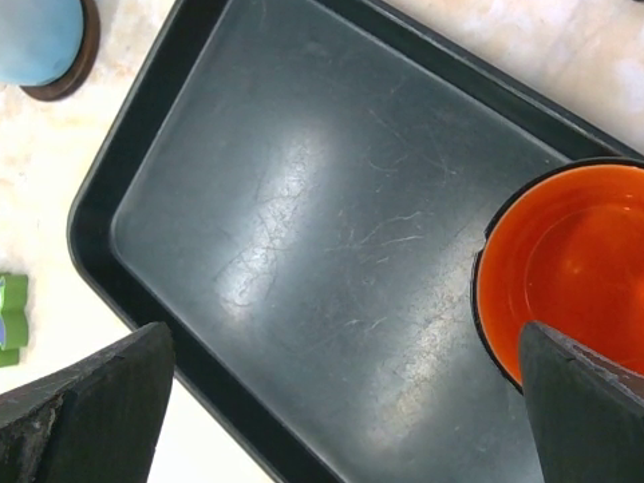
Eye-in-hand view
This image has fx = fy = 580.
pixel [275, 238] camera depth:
34.7cm
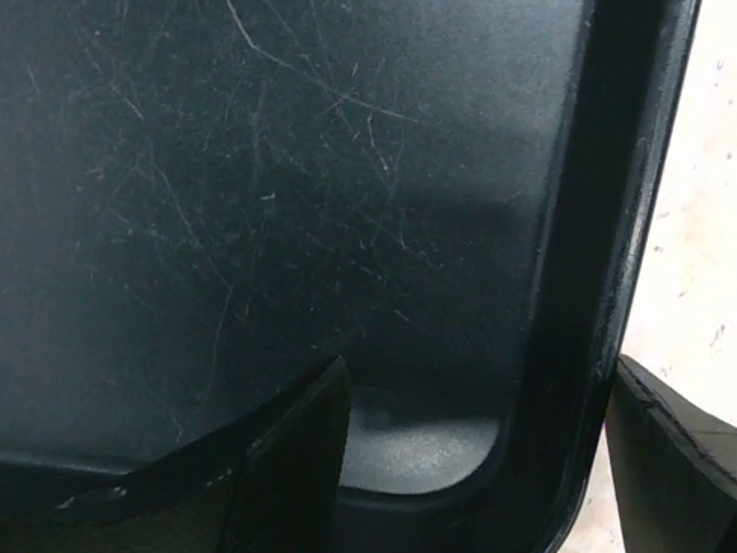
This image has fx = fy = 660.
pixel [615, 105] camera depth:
13.0cm
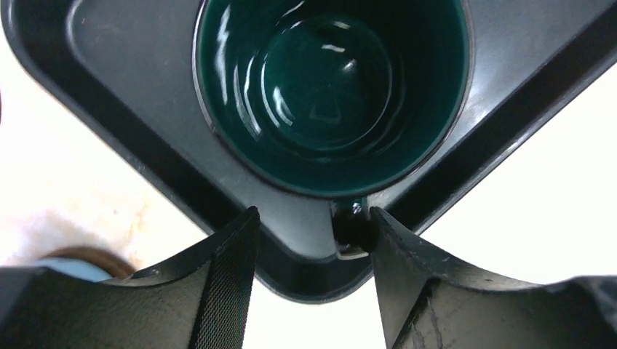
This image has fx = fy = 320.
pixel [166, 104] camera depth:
18.6cm
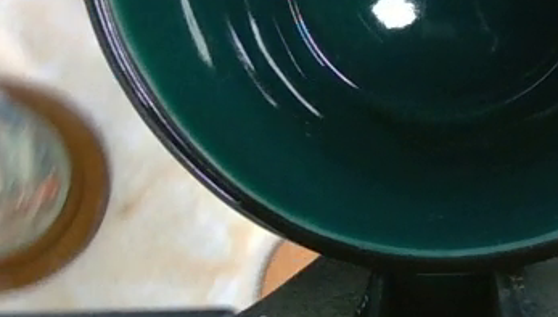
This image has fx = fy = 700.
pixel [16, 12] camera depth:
41.1cm
